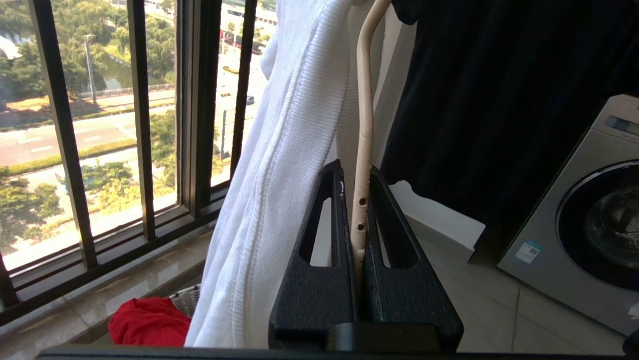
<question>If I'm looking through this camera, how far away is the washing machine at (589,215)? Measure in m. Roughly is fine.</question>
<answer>I'd say 1.17 m.</answer>
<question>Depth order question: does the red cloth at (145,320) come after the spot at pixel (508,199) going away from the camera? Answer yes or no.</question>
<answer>no</answer>
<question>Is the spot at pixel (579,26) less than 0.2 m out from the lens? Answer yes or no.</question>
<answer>no</answer>
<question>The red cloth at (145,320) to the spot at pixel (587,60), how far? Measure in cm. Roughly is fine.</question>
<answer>92 cm or so.</answer>
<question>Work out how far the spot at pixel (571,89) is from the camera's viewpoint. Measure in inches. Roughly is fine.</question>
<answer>About 25 in.</answer>
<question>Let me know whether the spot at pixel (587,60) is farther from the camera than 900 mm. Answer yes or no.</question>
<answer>no</answer>
